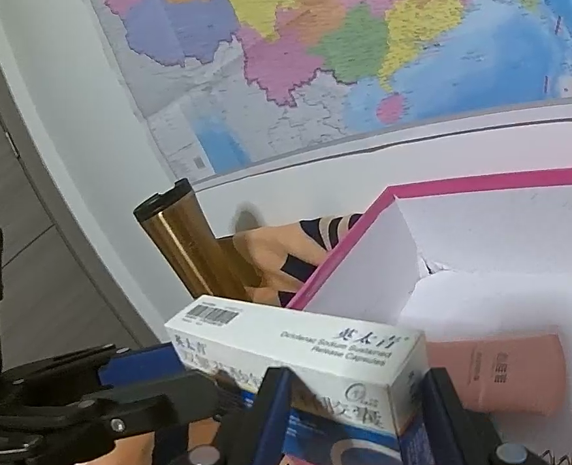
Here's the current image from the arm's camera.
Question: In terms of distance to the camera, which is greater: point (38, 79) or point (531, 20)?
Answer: point (38, 79)

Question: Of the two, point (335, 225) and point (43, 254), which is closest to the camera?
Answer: point (335, 225)

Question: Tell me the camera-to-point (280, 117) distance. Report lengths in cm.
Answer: 48.9 centimetres

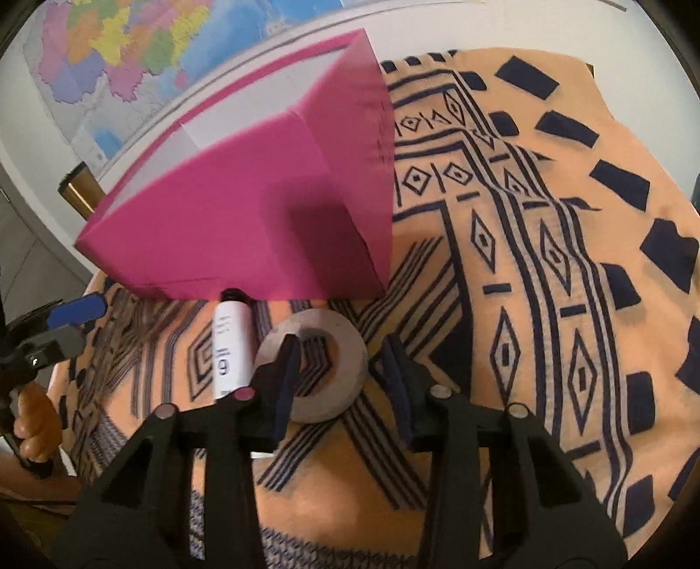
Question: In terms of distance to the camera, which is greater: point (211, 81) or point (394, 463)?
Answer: point (211, 81)

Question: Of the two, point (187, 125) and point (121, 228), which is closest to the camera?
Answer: point (121, 228)

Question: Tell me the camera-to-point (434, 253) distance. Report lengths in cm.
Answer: 14.7 centimetres

